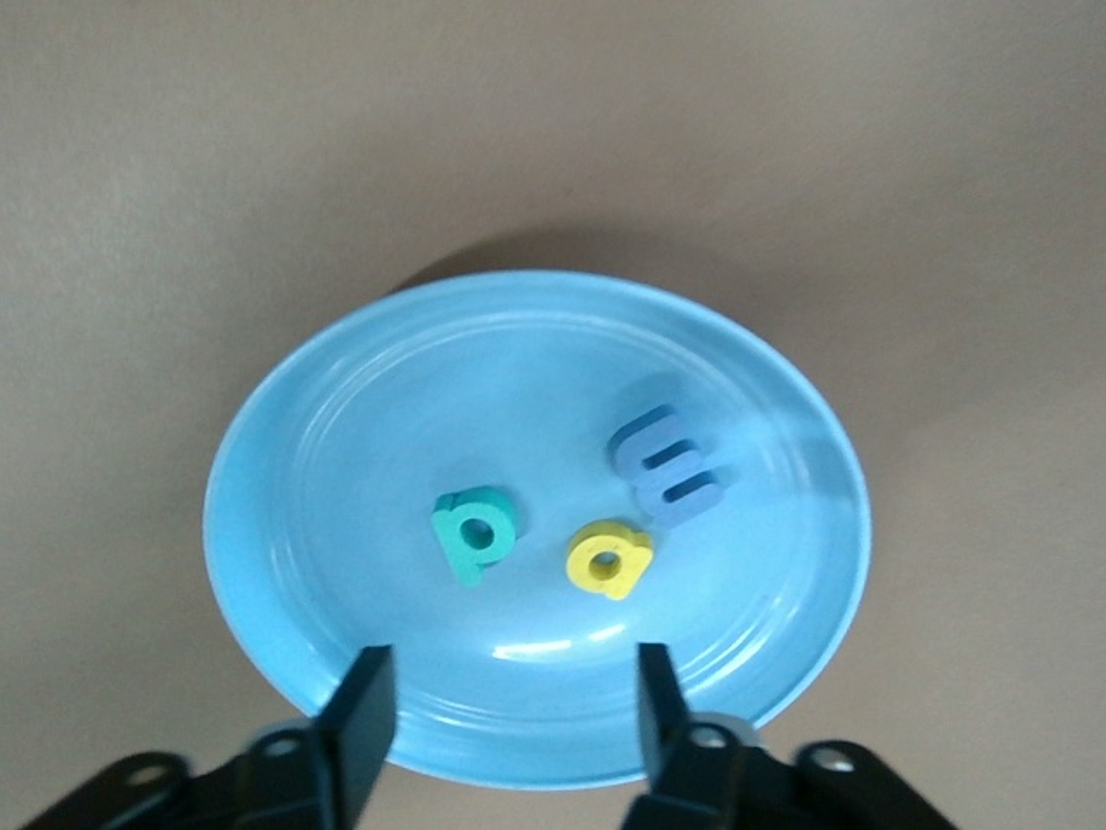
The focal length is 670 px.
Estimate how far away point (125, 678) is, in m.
0.257
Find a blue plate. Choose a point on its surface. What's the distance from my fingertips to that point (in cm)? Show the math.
Where the fingertips would meet: at (516, 675), depth ~ 16.4 cm
Blue plate: at (502, 381), depth ~ 19.0 cm
Ahead = object depth - fingertip depth = 19.0 - 16.4 = 2.6 cm
Right of the fingertips ~ -0.6 cm
Down from the fingertips ~ -7.4 cm
Total distance = sqrt(ahead**2 + right**2 + down**2) = sqrt(2.6**2 + (-0.6)**2 + (-7.4)**2) = 7.9 cm
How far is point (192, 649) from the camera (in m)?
0.249
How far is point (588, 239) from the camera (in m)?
0.177
